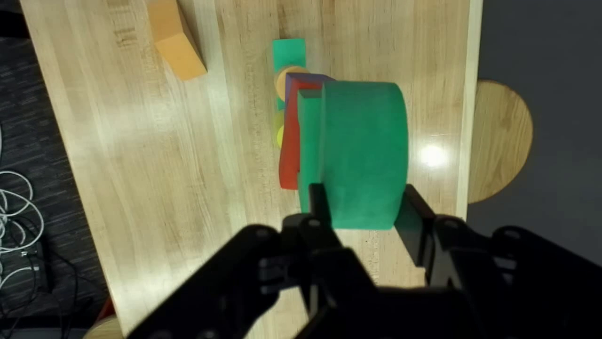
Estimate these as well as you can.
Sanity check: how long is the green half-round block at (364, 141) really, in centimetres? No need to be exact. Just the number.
7
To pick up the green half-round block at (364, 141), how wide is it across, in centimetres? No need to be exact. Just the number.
4
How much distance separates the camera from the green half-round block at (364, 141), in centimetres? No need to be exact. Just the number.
16
